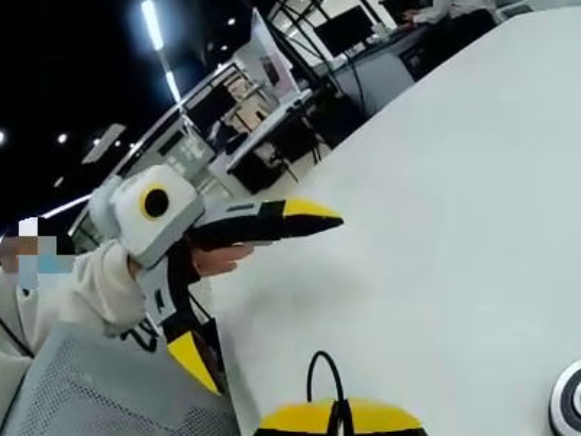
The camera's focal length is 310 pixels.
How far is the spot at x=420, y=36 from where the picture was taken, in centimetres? around 162.6 centimetres
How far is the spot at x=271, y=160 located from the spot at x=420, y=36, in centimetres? around 272.2 centimetres
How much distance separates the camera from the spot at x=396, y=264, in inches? around 9.2 inches
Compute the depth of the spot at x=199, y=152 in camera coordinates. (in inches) around 208.6 inches
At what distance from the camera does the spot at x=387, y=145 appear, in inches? around 17.0 inches
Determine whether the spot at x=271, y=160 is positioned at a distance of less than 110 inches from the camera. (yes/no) no
